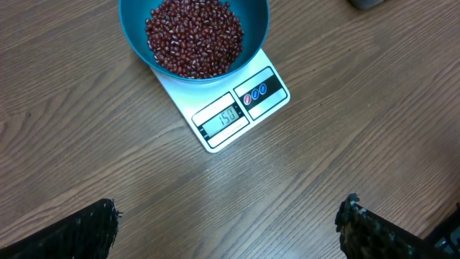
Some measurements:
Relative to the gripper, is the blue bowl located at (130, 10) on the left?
yep

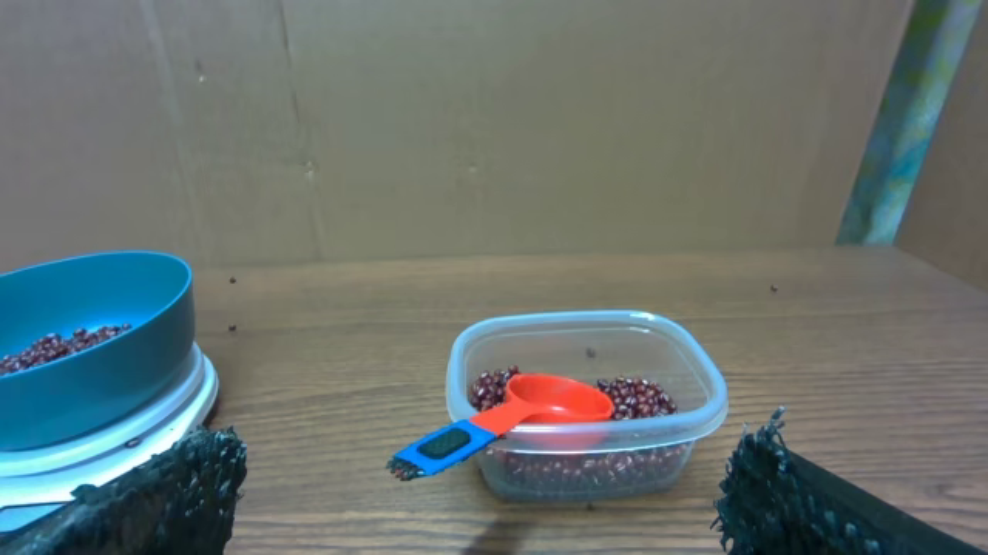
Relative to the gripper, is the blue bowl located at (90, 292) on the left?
yep

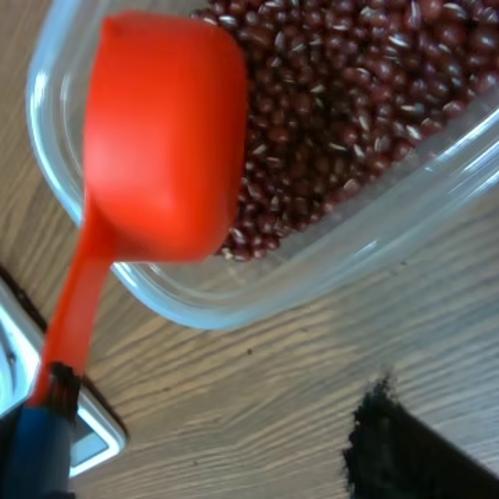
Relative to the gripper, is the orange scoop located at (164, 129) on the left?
yep

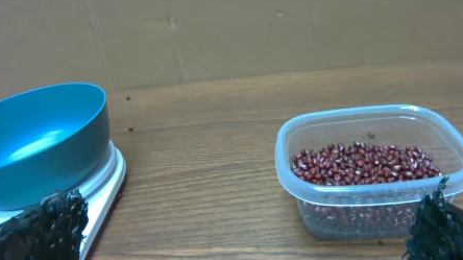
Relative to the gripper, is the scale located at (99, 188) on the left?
yep

